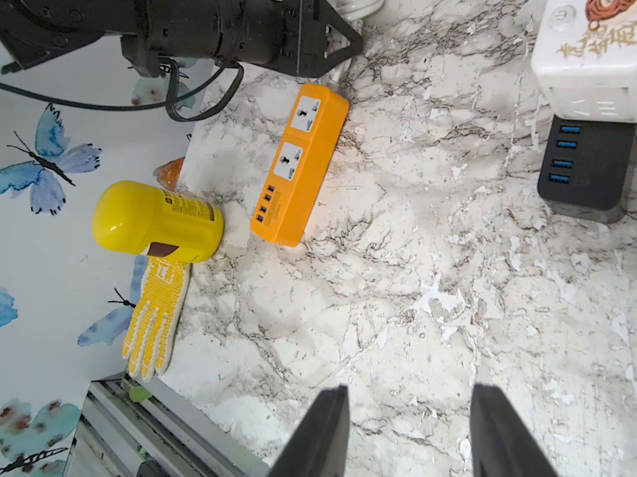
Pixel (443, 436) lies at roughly 10.8 in from the camera.
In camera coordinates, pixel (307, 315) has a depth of 15.5 in.
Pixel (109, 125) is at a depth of 25.1 in.
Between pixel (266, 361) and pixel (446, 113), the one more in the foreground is pixel (446, 113).
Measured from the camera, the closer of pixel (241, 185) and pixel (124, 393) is pixel (241, 185).
